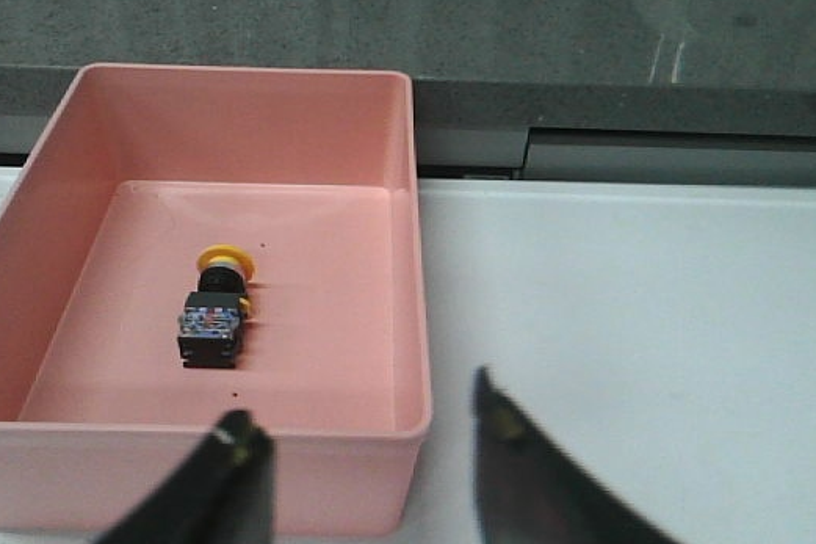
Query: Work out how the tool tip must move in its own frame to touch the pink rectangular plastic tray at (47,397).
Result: left: 18.7 centimetres, down: 17.2 centimetres, forward: 30.0 centimetres
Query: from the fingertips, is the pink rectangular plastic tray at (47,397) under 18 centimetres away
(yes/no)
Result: no
